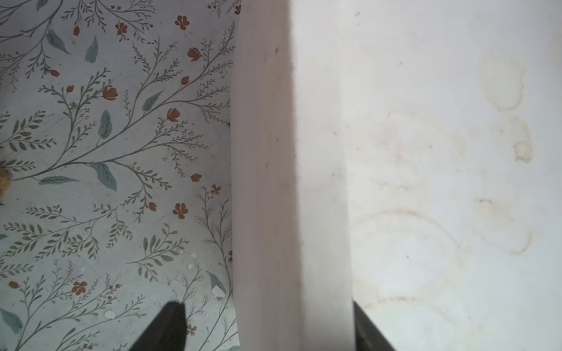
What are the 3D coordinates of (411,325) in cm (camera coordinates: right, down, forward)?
(5.2, 5.6, 12.1)

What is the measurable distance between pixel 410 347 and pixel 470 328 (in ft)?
0.088

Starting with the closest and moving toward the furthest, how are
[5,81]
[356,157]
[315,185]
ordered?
[315,185] → [356,157] → [5,81]

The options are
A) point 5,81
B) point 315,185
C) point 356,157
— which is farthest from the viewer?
point 5,81

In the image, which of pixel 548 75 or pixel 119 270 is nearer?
pixel 548 75

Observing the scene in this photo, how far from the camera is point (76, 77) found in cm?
30.6

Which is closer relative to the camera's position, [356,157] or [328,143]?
[328,143]

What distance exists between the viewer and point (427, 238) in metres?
0.123

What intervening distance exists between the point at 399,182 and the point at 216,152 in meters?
0.243

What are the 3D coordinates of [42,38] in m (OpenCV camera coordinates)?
(-0.265, -0.144, 0.301)

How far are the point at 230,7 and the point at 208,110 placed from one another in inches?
4.89

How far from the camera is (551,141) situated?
0.132 metres

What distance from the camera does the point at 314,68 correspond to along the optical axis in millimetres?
71

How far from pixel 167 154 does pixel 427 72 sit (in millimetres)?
275

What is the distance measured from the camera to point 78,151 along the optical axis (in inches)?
11.98

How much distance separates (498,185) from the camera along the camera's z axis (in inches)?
5.02

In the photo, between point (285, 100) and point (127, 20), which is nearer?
point (285, 100)

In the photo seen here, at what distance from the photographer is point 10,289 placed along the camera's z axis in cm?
29.3

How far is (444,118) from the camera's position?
125 mm

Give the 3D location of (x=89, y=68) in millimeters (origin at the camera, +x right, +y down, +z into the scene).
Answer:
(-216, -113, 308)

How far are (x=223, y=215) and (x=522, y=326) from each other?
0.263 meters

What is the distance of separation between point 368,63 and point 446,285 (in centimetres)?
9.3

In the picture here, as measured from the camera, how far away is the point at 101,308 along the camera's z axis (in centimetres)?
30.6
